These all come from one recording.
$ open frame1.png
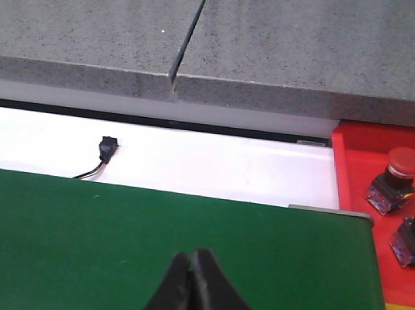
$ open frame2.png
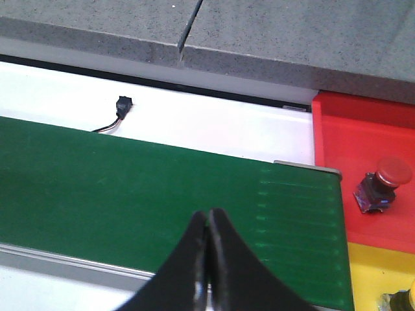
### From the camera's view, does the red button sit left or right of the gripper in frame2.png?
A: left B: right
B

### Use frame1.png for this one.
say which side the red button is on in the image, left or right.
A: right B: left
A

